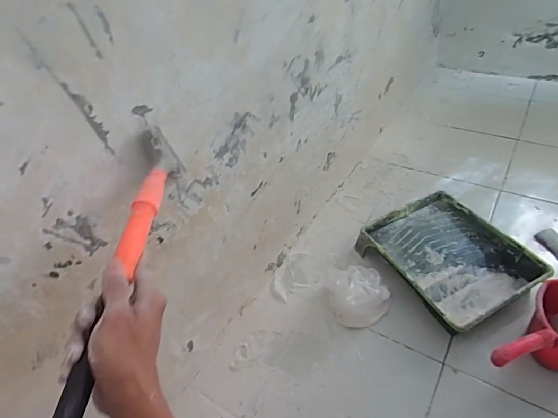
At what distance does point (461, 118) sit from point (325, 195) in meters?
0.70

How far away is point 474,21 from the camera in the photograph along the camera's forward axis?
151.4 centimetres

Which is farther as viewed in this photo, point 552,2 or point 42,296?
point 552,2

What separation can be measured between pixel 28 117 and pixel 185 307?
1.435 feet

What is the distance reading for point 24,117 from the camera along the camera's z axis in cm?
38.2

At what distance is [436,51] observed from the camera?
159.8 cm

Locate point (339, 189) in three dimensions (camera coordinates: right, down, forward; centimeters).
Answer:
(19.0, -6.1, 115.5)

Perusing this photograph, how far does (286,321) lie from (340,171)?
509mm

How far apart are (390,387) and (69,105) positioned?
0.71m

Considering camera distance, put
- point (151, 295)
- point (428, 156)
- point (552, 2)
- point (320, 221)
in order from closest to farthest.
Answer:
point (151, 295), point (320, 221), point (428, 156), point (552, 2)

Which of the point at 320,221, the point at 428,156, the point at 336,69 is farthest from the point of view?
the point at 428,156

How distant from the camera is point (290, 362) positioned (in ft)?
2.54

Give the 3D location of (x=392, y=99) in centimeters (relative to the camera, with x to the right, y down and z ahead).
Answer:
(43.5, -42.1, 141.1)

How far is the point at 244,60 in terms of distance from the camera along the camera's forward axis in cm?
63.3

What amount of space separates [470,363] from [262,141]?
0.64m

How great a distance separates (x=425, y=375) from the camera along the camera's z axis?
71.8 centimetres

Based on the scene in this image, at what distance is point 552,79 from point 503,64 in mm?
199

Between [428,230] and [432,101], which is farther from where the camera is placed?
[432,101]

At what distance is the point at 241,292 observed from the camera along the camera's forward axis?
0.84 metres

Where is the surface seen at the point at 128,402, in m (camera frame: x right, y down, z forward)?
(-0.123, 0.158, 0.302)

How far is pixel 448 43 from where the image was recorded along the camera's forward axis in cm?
160.0

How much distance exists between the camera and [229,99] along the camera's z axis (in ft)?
2.07

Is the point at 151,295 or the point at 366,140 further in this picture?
the point at 366,140
